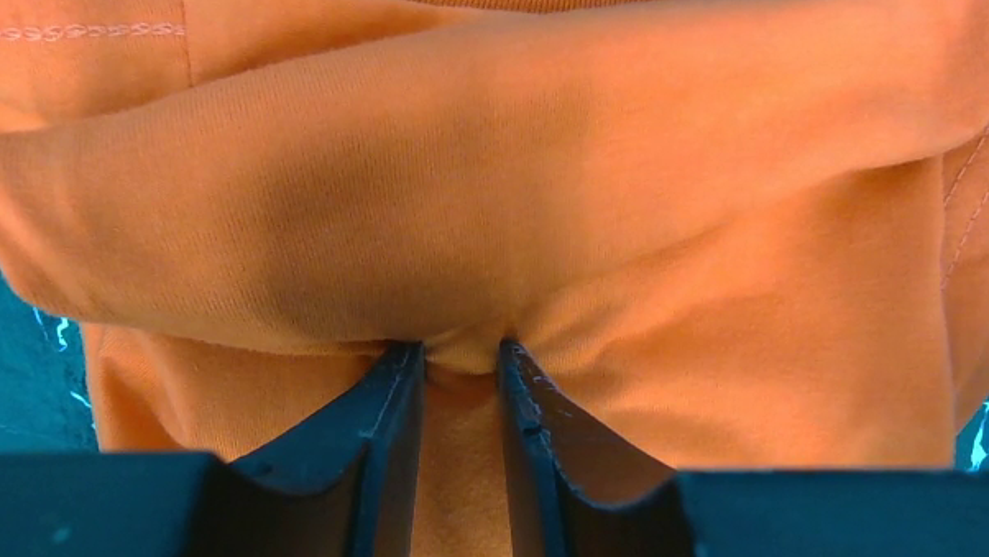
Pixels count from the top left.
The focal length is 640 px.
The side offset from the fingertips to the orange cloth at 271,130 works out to 3cm left.
